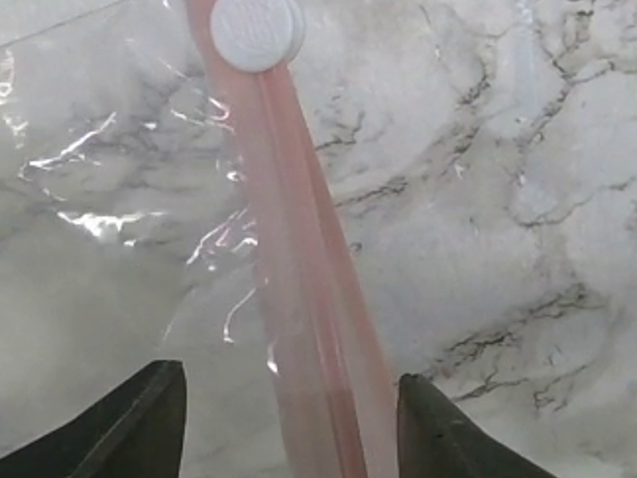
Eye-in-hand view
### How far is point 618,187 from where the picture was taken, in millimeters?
326 mm

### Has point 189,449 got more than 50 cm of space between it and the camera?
no

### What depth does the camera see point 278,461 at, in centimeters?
30.9 cm

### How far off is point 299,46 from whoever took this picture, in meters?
0.285 m

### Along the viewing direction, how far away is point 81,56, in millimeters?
270 mm

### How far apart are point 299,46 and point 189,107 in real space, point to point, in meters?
0.046 m

